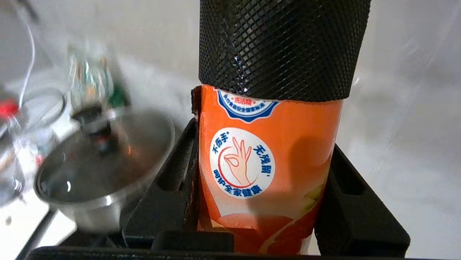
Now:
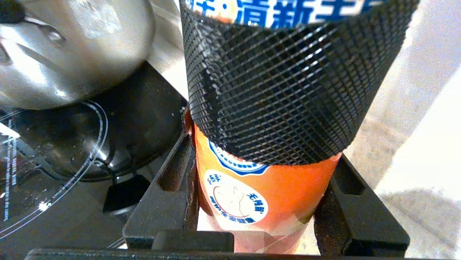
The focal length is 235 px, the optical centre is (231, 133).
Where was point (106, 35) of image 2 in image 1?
hidden
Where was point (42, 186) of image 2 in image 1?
out of view
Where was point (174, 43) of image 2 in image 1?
hidden
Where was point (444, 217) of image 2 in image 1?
hidden
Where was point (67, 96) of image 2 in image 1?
hidden
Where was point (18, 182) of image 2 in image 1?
out of view
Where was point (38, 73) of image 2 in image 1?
hidden
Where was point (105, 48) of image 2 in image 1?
hidden
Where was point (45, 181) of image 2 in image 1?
out of view
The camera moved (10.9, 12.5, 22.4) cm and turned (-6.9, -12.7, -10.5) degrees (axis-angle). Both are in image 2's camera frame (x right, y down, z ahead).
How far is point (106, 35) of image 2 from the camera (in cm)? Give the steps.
Same point in image 1: hidden, so can't triangulate
Estimated depth ≈ 25.1 cm
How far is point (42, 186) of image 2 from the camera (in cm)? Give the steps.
Same point in image 1: out of view, so can't triangulate
Estimated depth ≈ 20.3 cm
